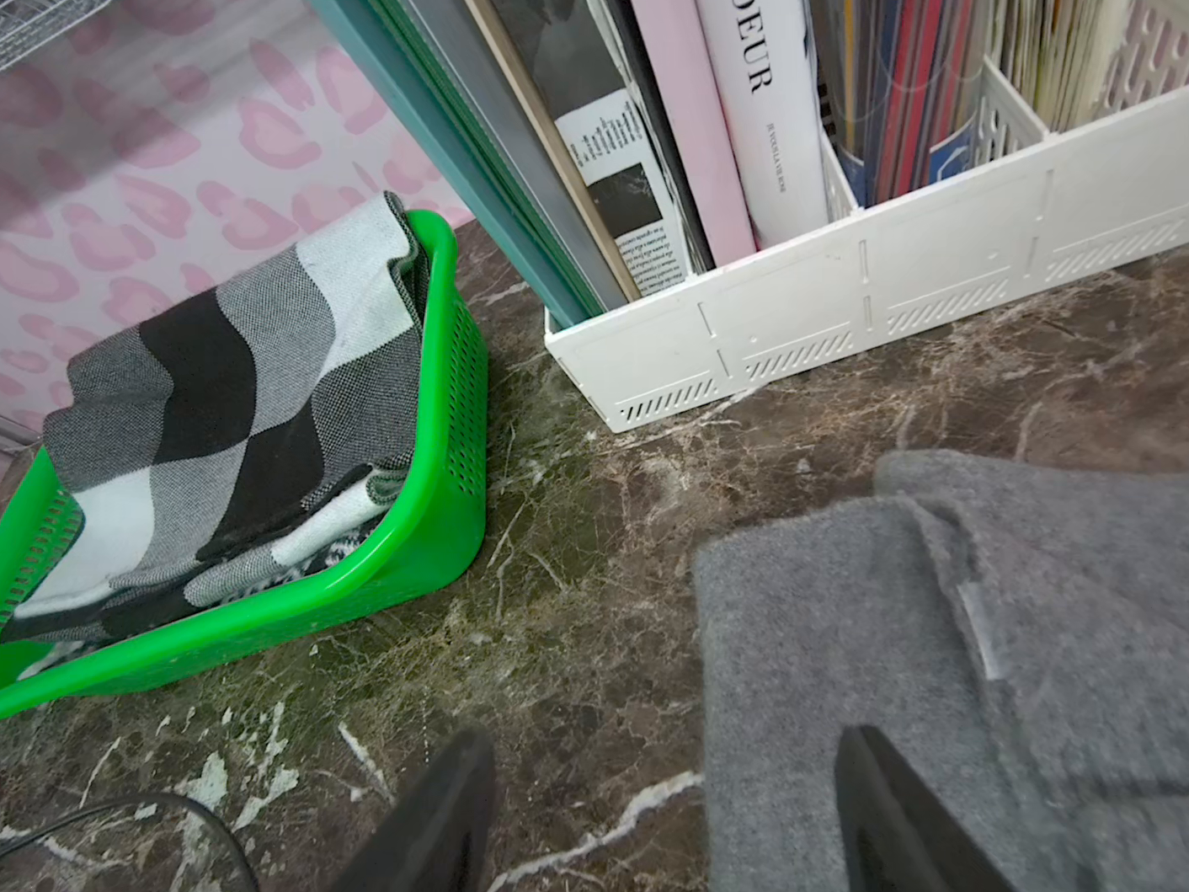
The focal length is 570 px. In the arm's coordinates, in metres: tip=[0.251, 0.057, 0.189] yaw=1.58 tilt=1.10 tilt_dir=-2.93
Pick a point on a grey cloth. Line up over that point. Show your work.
Grey cloth: pixel (1159, 668)
Spot straight below the gripper: (806, 814)
Gap right in the picture: about 0.115 m
Gap up in the picture: about 0.034 m
Picture right, in the arm's axes = (cos(yaw), sin(yaw)) = (cos(1.58), sin(1.58)) = (-0.009, 1.000)
Picture up, in the arm's axes = (-sin(yaw), cos(yaw)) = (-1.000, -0.009)
Move = gap right * picture right + gap up * picture up = 0.115 * (-0.009, 1.000) + 0.034 * (-1.000, -0.009) = (-0.035, 0.115) m
Target = tip + move = (0.251, 0.057) + (-0.035, 0.115) = (0.216, 0.172) m
Distance to move = sqrt((-0.035)^2 + 0.115^2) = 0.120 m
Lined up to begin with (within 0.02 m)? 0.120 >= 0.02, so no
